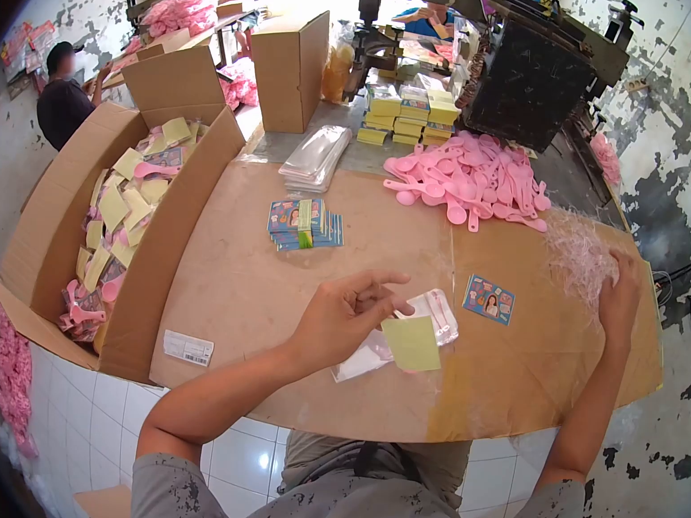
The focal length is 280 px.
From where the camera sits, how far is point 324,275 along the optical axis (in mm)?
423

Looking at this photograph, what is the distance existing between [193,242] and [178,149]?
0.215 metres

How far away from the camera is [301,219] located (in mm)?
440

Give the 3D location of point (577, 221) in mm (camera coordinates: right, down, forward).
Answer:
(572, -92, 498)

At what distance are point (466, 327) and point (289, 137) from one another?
1.753 feet

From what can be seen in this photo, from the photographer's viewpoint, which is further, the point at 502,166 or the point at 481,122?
the point at 502,166

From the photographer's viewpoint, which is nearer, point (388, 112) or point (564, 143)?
point (388, 112)

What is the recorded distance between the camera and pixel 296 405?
33.3 centimetres

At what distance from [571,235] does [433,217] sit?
1.190 feet

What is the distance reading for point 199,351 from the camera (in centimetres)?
35.4

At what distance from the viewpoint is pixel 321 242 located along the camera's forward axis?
43.8cm

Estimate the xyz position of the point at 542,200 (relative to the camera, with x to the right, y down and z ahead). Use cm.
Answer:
(45.4, -13.5, 50.7)

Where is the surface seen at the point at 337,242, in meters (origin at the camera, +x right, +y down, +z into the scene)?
(-0.012, -0.027, 0.442)

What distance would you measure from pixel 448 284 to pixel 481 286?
0.200 feet

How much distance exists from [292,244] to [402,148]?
33.8 cm

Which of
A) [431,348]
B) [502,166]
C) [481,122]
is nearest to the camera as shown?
[431,348]

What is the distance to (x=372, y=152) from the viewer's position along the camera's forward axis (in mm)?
564

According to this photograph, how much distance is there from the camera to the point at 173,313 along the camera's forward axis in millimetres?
381

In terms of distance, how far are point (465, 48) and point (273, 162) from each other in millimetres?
504

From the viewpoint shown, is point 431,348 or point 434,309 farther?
point 434,309

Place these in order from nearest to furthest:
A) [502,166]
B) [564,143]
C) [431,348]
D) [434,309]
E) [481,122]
[431,348] → [434,309] → [481,122] → [502,166] → [564,143]

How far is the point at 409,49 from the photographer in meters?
0.940

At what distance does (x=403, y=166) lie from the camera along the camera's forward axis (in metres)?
0.517
